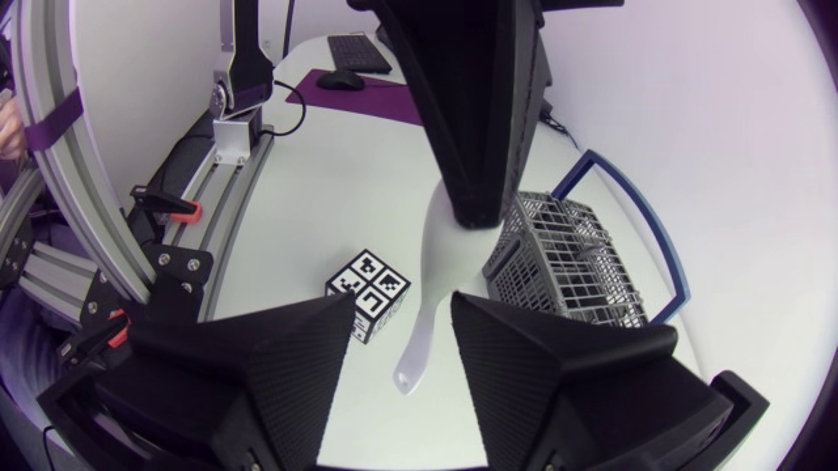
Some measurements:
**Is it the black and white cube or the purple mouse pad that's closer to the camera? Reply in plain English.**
The black and white cube is closer to the camera.

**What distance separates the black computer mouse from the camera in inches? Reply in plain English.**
Roughly 26.5 inches from the viewpoint.

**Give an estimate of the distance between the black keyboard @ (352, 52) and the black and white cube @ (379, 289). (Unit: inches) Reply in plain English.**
Around 35.8 inches.

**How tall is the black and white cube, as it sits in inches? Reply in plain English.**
It's 2.4 inches tall.

